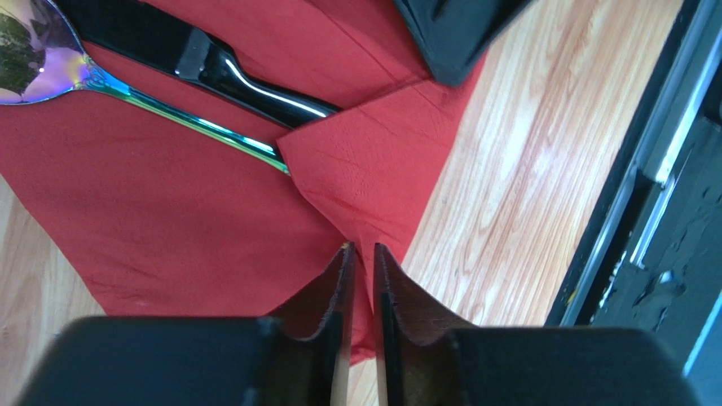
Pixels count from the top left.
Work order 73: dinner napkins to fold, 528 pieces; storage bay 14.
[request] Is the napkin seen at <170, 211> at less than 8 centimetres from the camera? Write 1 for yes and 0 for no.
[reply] 0
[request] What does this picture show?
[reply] A dark gripper reaches over a red cloth on a light wood-grain surface, with a shiny rainbow-coloured spoon and a black utensil-like object lying on the cloth.
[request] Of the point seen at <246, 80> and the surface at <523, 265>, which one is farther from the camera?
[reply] the surface at <523, 265>
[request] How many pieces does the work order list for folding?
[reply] 528 pieces
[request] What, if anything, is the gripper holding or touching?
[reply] The gripper's fingertips are at the red cloth and appear to be touching or pinching it.
